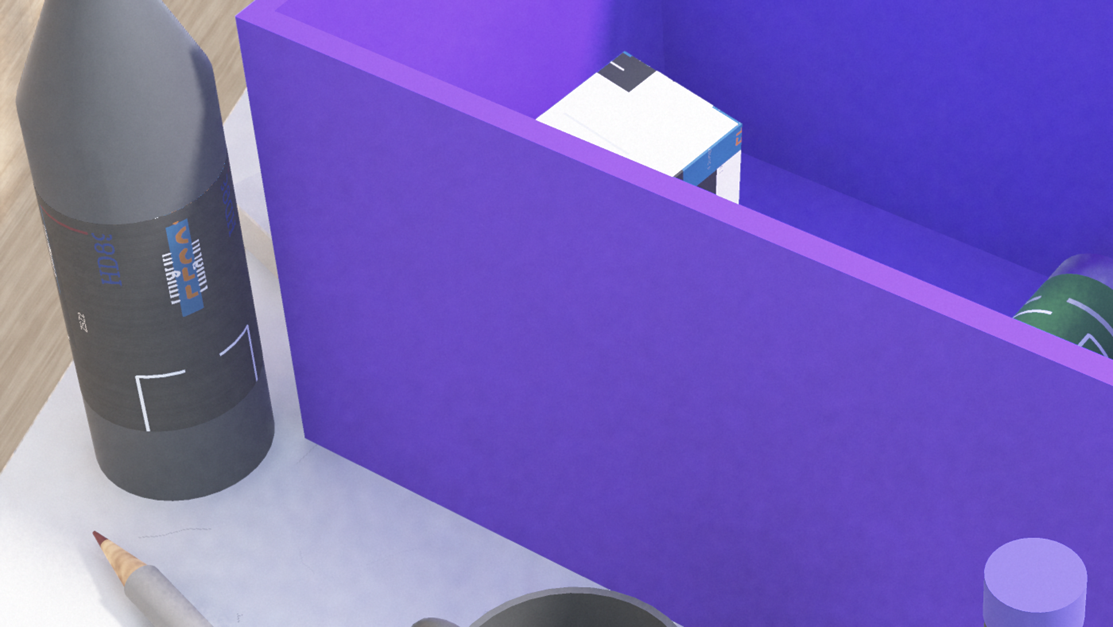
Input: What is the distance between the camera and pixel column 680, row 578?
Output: Roughly 4.0 feet from the viewpoint.
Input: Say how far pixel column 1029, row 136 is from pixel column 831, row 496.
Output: Just about 0.9 feet.
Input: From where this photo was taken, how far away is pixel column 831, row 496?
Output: It's 3.7 feet away.
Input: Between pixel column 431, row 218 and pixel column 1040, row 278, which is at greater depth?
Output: Pixel column 1040, row 278, it's more distant.
